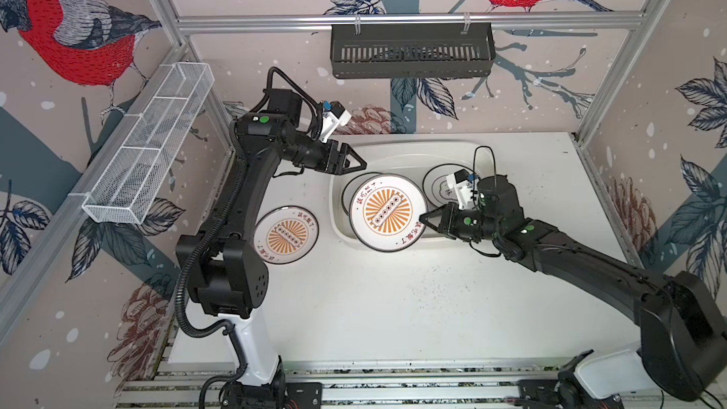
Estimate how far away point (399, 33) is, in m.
0.948
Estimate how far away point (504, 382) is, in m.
0.779
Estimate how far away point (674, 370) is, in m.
0.431
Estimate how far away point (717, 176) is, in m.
0.737
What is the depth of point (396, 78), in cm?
111.9
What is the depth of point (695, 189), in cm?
79.2
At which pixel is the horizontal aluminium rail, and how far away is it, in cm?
(113, 18), 77.1 cm
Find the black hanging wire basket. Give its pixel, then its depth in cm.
(378, 50), 108.0 cm
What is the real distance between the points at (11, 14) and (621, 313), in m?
0.997
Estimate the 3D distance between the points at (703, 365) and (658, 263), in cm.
58.6
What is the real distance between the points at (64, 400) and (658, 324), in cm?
108.2
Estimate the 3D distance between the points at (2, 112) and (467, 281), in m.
0.933
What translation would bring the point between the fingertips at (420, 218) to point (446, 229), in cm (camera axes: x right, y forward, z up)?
4.2, -10.4, -0.7
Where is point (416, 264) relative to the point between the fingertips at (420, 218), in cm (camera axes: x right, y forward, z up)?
0.0, 12.5, -13.4
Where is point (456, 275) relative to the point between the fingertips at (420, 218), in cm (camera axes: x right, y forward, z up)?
10.0, 10.4, -15.6
